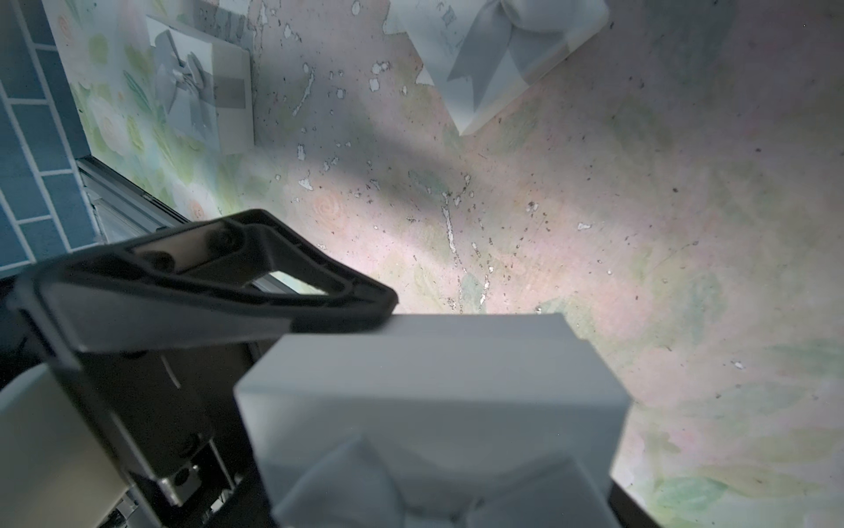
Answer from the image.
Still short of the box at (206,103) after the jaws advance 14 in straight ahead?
Nope

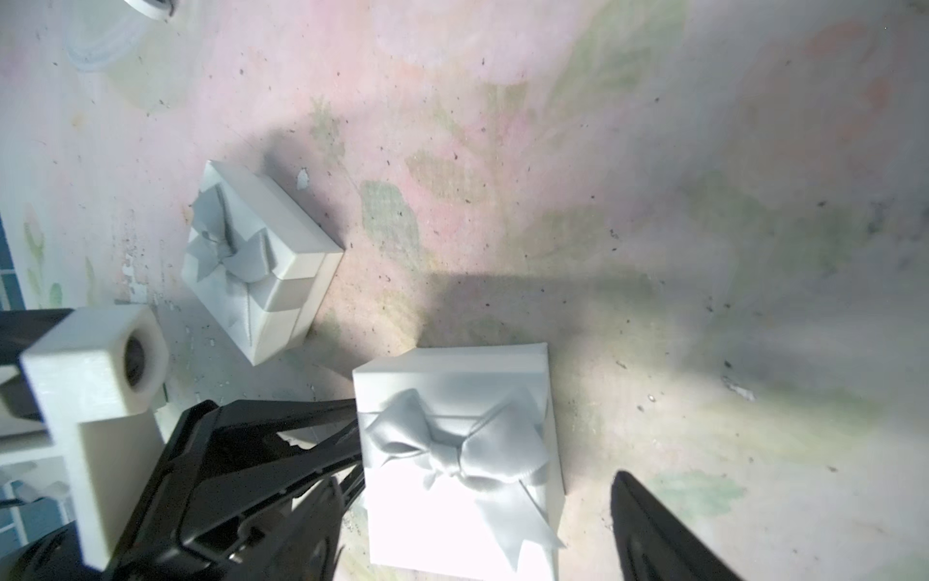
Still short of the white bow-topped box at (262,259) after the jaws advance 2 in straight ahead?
Yep

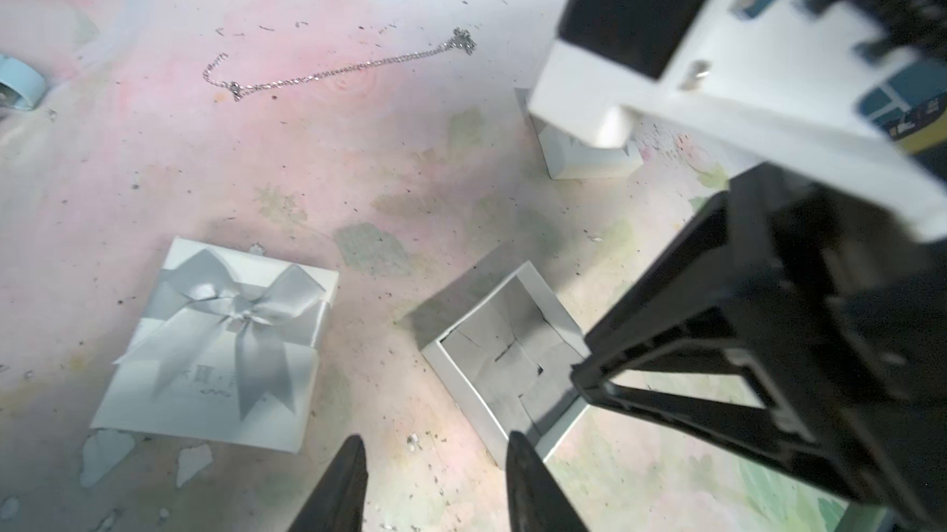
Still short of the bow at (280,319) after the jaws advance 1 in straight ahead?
Yep

